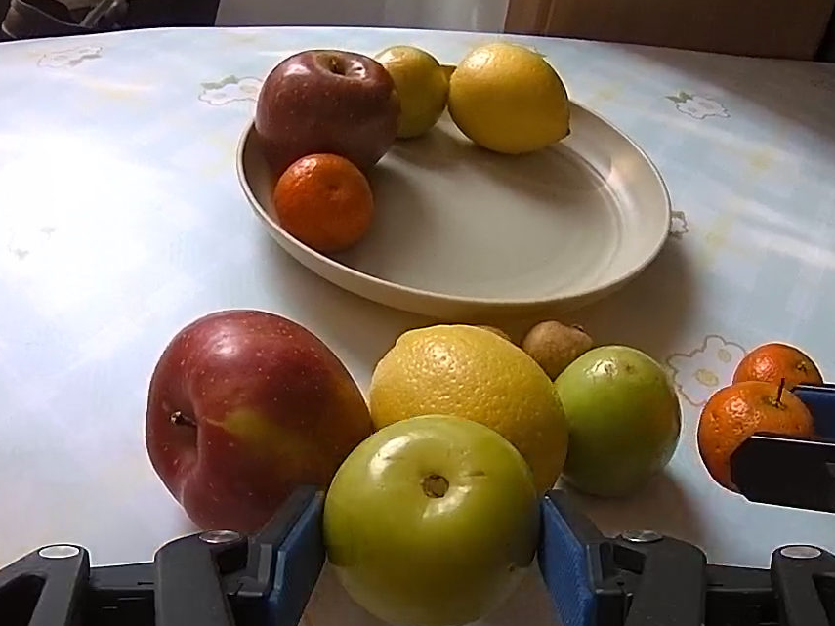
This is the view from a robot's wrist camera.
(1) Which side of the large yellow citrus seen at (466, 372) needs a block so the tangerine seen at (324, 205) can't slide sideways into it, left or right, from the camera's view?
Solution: left
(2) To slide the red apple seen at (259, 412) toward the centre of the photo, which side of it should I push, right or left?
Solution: left
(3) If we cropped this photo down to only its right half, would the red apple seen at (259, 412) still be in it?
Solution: no
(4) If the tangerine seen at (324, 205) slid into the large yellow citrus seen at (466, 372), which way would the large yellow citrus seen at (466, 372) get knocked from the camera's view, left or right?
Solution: right
